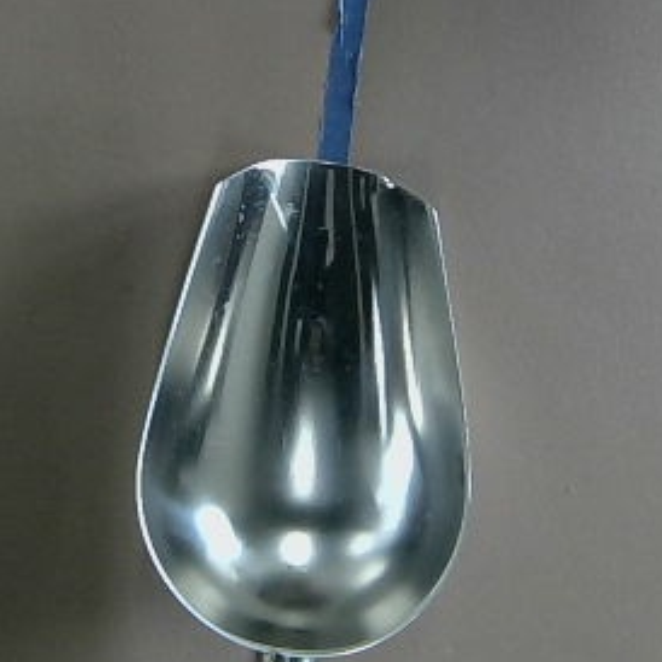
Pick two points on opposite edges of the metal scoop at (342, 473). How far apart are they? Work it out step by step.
Real size ≈ 9.9 cm
Edge pixels: (138, 473), (467, 473)
Size in pixels = 467 - 138 = 329 px
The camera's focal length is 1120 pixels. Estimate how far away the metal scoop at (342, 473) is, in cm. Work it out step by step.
Distance from the camera = focal length · real size / size in pixels = 1120 · 9.9 / 329 = 33.7 cm
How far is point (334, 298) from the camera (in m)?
0.347
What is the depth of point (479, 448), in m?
0.366
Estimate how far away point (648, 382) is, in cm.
36.3
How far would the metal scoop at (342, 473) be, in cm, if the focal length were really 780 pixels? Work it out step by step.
Distance from the camera = focal length · real size / size in pixels = 780 · 9.9 / 329 = 23.5 cm
